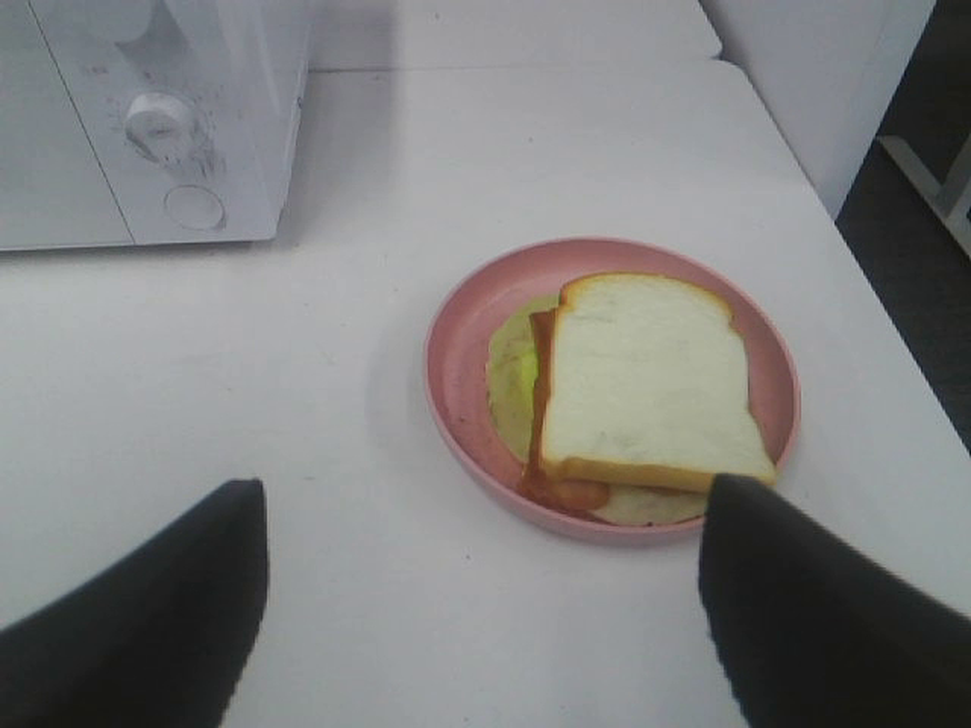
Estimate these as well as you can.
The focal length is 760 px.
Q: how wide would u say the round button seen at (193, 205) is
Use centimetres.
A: Approx. 3.5 cm
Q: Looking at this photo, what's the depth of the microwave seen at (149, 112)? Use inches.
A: Approx. 16.5 in
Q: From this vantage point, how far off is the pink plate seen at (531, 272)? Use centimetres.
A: Approx. 49.0 cm
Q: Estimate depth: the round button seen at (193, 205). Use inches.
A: Approx. 19.1 in
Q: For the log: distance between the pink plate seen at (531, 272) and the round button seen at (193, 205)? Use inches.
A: Approx. 8.7 in
